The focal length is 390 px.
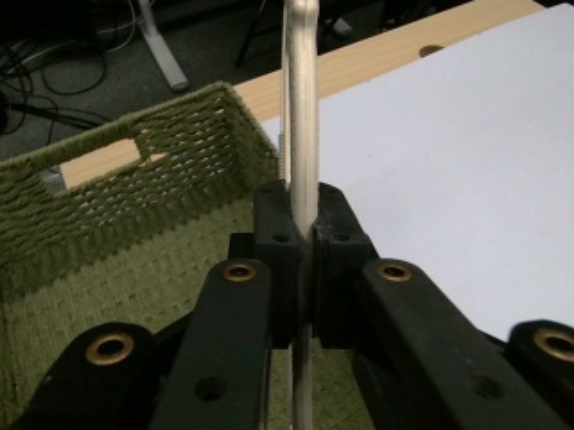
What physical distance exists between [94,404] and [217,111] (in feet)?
1.078

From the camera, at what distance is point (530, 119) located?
487mm

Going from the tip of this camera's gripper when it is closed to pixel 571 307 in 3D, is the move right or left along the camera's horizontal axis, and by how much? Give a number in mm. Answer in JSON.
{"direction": "right", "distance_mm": 249}

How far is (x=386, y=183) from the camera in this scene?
42.7 centimetres

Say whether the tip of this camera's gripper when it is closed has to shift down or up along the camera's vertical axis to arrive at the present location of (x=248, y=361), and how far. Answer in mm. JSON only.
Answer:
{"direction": "down", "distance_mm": 18}

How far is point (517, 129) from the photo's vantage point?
477 mm

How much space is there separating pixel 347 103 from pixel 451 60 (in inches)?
6.90

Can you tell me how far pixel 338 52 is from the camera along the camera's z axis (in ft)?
1.912

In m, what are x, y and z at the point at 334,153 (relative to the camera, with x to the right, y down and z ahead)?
(0.054, -0.071, 0.449)

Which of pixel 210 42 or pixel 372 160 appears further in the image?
pixel 210 42

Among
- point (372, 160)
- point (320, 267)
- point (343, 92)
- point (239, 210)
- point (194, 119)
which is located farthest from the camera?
point (343, 92)

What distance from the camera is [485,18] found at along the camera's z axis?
637 mm

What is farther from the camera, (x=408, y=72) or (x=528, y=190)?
(x=408, y=72)

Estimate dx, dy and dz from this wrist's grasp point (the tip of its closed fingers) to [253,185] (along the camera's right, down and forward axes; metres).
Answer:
(-0.038, -0.031, 0.273)

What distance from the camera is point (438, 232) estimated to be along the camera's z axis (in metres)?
0.395

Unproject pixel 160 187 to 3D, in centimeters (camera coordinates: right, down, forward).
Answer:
(-12.7, -2.8, 38.6)

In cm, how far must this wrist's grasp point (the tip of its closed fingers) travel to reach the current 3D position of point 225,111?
27.1

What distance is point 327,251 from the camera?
8.2 centimetres

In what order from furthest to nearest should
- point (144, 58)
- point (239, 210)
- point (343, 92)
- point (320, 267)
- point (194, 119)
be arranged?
point (144, 58) → point (343, 92) → point (239, 210) → point (194, 119) → point (320, 267)

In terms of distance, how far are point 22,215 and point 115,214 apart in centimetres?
8.1

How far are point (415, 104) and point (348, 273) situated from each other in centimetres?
46.4

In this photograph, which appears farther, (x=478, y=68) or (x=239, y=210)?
(x=478, y=68)

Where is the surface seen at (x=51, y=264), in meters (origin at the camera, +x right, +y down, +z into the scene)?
(-0.226, 0.047, 0.361)

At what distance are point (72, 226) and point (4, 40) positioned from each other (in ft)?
5.273

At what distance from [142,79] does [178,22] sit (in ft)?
1.273

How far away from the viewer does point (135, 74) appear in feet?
5.005

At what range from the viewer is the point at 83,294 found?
1.133 feet
